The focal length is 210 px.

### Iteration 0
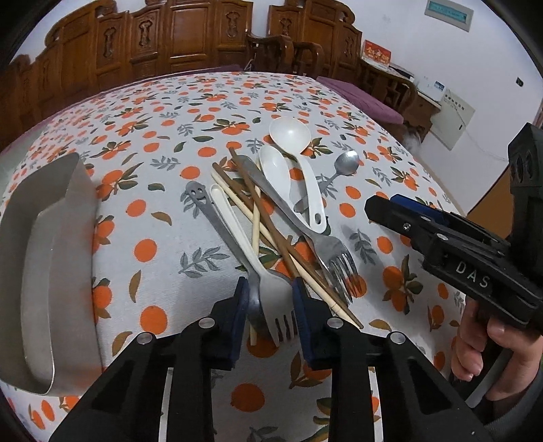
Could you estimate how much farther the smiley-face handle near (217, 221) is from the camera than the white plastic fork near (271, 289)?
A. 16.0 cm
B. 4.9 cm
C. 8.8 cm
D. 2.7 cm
B.

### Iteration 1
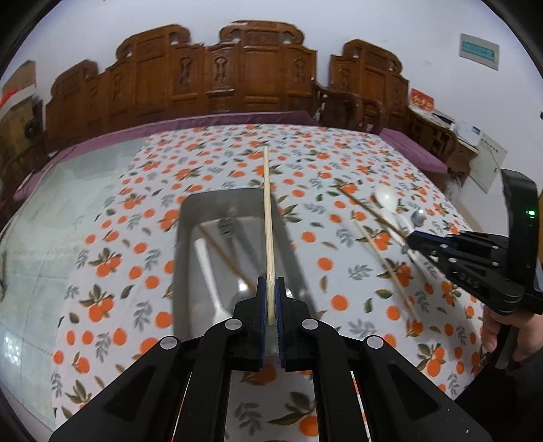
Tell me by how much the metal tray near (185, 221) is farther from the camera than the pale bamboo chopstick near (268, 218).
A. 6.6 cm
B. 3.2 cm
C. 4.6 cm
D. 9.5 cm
D.
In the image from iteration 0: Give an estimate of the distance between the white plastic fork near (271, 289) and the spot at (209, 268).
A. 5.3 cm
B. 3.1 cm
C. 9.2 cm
A.
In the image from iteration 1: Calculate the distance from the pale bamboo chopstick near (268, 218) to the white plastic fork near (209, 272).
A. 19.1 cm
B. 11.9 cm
B.

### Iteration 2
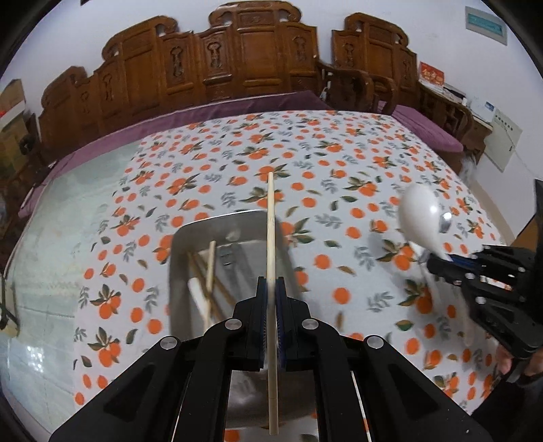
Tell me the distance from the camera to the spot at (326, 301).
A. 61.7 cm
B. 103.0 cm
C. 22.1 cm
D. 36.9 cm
C.
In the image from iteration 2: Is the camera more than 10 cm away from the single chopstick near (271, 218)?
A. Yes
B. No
A.
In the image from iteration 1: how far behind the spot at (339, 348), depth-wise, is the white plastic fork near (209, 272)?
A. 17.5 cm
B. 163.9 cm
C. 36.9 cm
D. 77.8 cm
A.
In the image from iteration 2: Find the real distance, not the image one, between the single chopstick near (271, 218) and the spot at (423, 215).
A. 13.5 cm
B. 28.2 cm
A.
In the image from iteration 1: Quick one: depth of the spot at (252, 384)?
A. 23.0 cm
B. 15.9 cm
B.
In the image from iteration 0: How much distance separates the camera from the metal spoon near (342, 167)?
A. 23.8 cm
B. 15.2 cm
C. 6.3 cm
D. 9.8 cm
A.
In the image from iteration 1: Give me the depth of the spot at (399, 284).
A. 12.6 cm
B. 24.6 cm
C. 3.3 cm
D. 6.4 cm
B.
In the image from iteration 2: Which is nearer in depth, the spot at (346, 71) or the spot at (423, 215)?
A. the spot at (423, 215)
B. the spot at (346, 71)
A.
